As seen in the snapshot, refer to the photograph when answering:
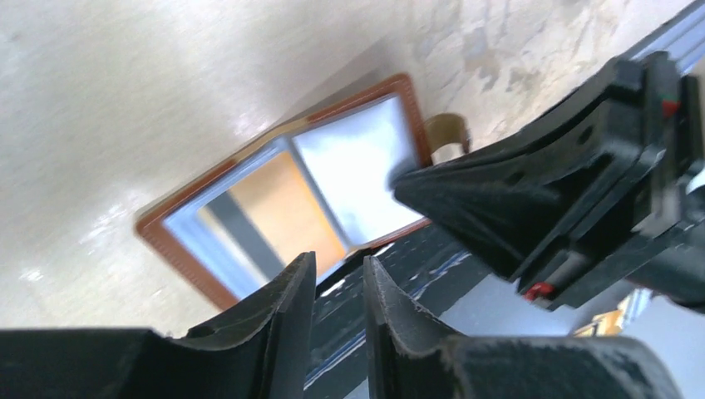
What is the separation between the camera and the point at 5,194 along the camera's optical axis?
14.2cm

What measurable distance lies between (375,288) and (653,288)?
11.9cm

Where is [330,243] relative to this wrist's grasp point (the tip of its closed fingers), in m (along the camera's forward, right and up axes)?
(0.075, -0.009, -0.001)

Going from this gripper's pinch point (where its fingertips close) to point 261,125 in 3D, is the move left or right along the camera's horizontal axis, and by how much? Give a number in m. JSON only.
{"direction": "left", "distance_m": 0.042}

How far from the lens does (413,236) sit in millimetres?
275

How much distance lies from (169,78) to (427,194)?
0.443ft

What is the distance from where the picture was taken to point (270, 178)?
18.7 centimetres

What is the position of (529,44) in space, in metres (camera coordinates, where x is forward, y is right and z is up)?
(0.265, 0.128, 0.118)

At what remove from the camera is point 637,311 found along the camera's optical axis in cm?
63.7

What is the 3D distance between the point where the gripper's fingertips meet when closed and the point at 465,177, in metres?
0.074

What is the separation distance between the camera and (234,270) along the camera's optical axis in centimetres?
19.6

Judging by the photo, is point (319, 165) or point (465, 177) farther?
point (319, 165)

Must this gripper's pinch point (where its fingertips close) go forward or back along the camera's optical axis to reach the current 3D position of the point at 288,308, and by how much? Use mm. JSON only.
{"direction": "back", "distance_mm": 61}

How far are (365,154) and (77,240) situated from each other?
0.145m

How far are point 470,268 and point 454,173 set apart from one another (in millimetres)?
173

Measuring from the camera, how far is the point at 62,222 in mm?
155

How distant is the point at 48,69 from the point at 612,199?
0.210 m

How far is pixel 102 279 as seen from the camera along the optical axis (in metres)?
0.173

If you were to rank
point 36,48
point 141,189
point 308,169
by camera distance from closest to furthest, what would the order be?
point 36,48 → point 141,189 → point 308,169

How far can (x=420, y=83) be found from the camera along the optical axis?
22.7cm

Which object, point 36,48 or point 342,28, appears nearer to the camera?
point 36,48

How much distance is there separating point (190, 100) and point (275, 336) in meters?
0.131

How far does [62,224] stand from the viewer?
0.155 metres

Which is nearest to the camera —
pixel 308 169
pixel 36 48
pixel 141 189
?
pixel 36 48

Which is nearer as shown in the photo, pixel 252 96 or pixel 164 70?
pixel 164 70

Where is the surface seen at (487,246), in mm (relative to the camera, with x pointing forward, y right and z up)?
(189, 69, -23)

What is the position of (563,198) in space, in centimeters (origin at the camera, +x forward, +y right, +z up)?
(13.8, 8.0, 0.2)
